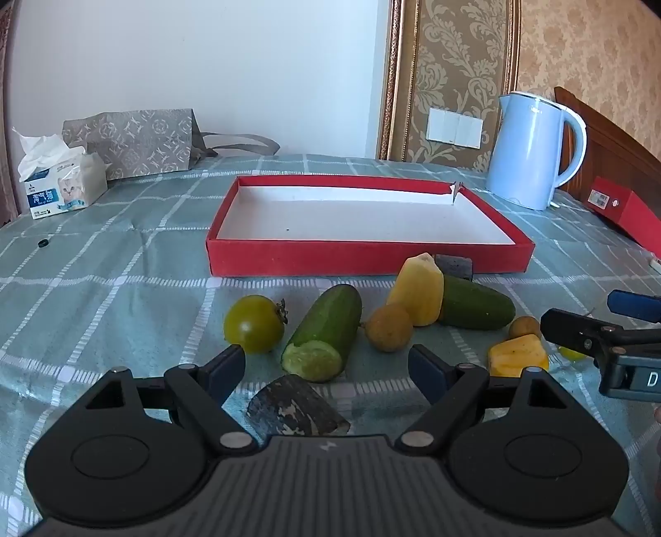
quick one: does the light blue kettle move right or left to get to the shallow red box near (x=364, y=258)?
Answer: left
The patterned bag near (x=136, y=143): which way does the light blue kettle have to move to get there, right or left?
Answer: left
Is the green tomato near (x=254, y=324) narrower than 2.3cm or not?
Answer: nope
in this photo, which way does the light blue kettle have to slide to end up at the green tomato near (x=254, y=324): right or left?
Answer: left
